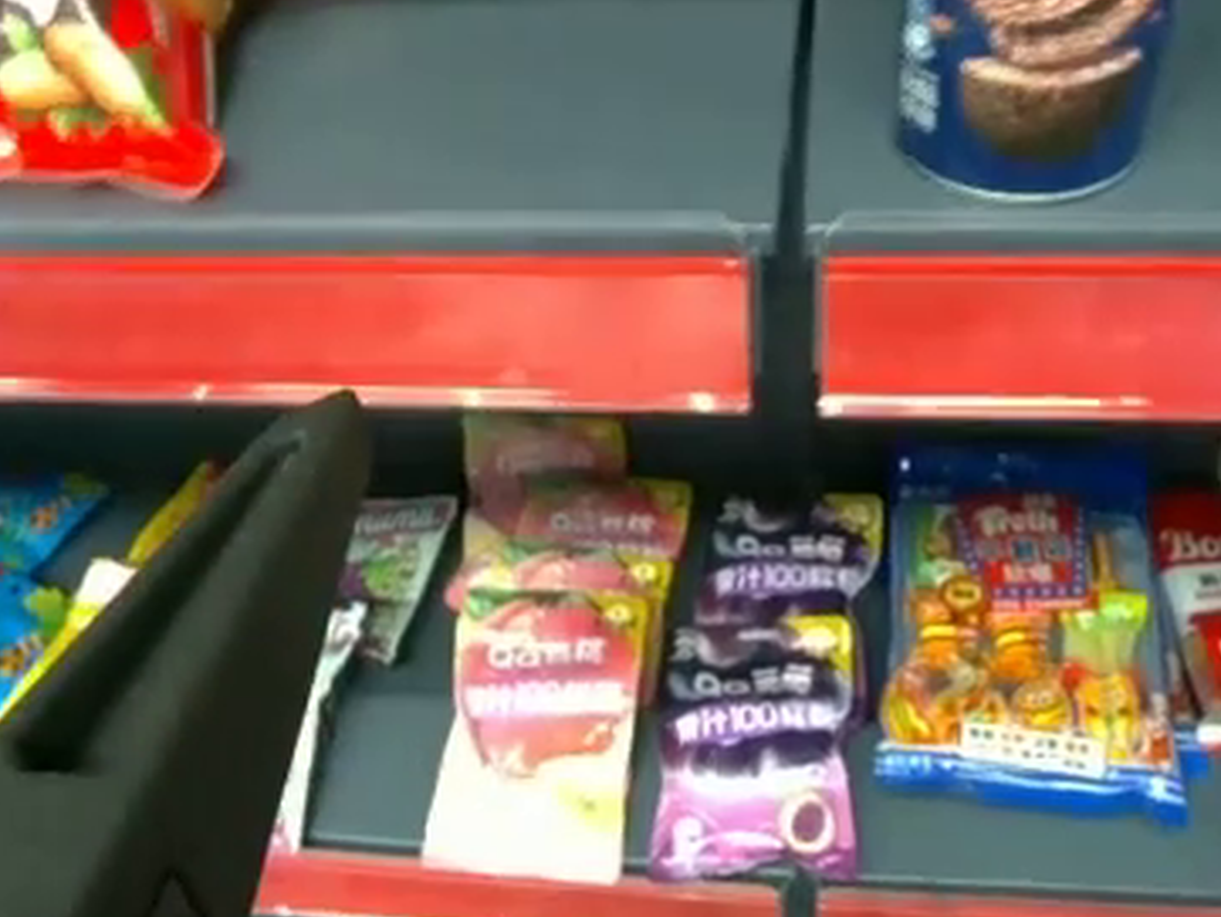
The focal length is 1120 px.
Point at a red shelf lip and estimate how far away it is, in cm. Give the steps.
Pixel: (603, 333)
Opposite edges: (194, 258), (194, 400)
Apparent span = 400 - 258 = 142 px
Physical span ~ 4.0 cm
Distance from the camera = focal length * physical span / apparent span = 1120 * 4.0 / 142 = 31.5 cm
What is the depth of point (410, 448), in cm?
78.6
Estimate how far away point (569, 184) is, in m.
0.302
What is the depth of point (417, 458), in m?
0.788
